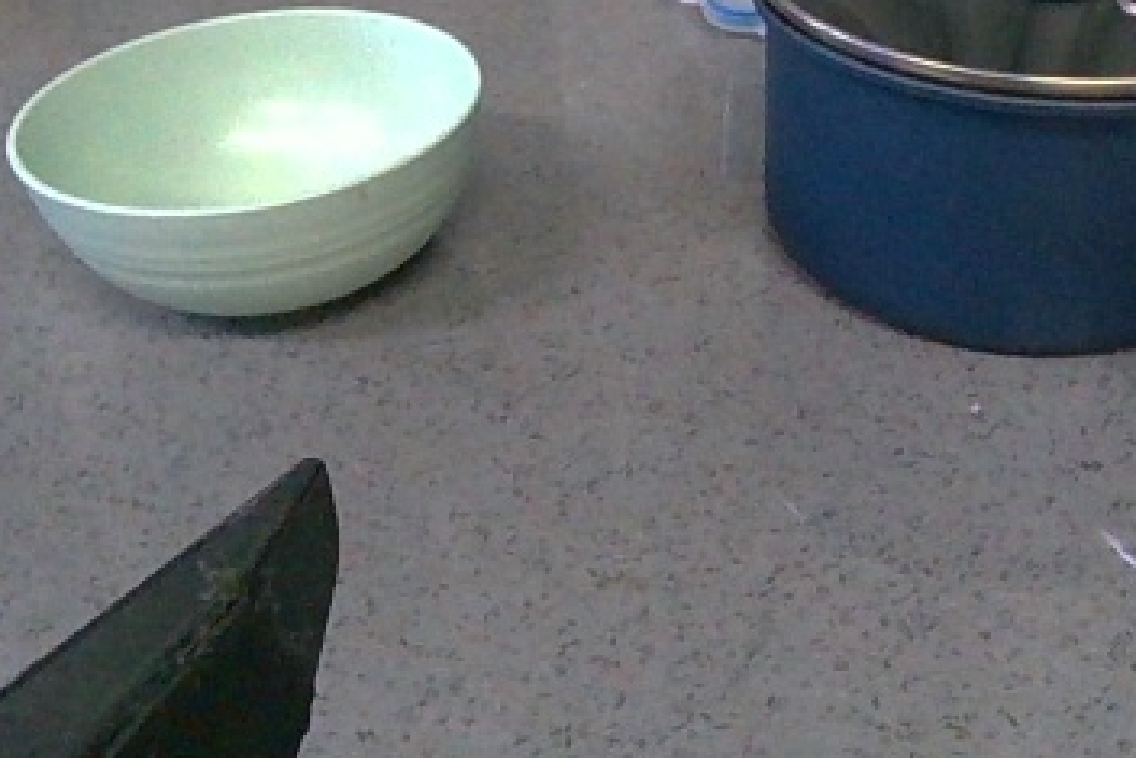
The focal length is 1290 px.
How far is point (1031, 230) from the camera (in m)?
0.338
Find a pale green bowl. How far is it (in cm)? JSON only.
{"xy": [256, 162], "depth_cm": 43.0}
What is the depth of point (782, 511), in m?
0.312
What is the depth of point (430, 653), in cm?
27.6
